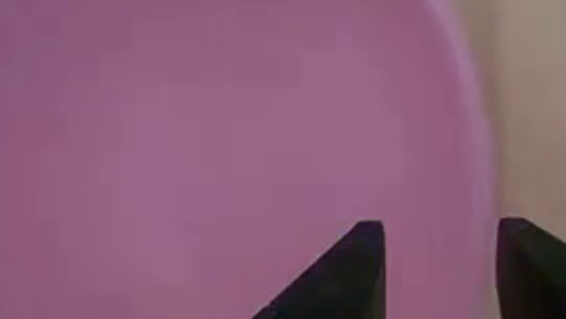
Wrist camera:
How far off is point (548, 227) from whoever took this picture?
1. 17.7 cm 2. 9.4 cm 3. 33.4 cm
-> 1. 17.7 cm
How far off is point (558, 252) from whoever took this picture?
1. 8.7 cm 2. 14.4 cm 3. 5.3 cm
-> 1. 8.7 cm
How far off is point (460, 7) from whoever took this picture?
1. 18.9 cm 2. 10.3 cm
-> 1. 18.9 cm
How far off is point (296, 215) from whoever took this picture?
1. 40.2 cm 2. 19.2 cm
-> 2. 19.2 cm
